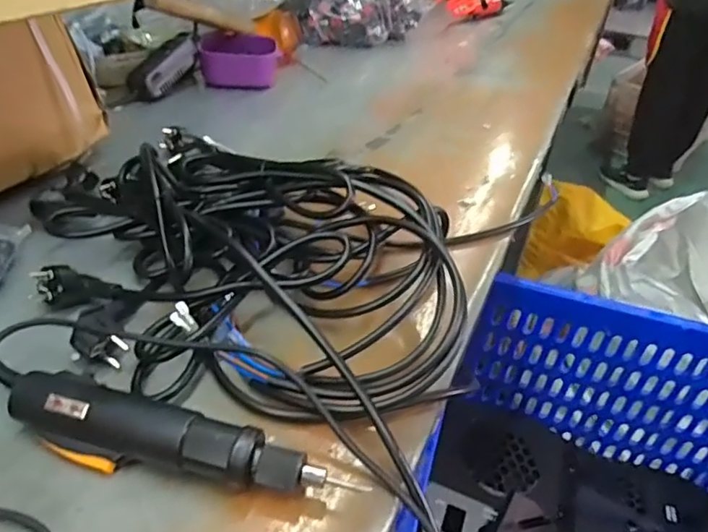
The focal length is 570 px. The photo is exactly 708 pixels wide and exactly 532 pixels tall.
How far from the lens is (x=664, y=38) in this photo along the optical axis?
7.369ft

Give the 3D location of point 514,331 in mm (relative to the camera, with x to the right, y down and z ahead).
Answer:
(214, 87, 754)

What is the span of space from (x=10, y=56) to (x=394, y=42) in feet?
2.816

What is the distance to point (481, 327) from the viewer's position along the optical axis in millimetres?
756

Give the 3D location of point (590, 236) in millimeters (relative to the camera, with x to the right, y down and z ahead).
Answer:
(745, -92, 1787)

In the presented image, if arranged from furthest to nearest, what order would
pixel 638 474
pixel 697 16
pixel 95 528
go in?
pixel 697 16 → pixel 638 474 → pixel 95 528

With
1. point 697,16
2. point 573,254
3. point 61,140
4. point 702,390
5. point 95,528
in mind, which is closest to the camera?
point 95,528

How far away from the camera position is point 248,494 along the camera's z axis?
1.221 ft

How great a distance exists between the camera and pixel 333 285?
0.537 metres

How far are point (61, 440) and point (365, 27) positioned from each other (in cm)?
103.3

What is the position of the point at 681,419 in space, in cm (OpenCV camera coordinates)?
(44.0, 20.6, 76.2)

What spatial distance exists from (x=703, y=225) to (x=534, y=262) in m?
0.643

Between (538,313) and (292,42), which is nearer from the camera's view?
(538,313)

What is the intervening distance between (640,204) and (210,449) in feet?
8.003

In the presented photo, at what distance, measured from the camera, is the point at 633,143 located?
2.566 metres

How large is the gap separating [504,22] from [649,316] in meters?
1.105

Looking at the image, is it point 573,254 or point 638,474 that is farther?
point 573,254

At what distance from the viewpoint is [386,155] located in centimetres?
80.7

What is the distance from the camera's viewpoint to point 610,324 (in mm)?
704

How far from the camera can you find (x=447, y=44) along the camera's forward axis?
1.293m

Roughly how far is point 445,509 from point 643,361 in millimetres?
318

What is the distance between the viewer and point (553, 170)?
8.792ft

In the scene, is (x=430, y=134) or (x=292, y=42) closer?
(x=430, y=134)
